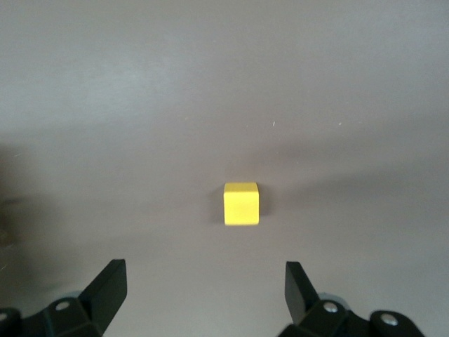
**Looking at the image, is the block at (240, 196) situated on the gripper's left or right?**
Right

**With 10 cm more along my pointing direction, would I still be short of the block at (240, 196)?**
Yes

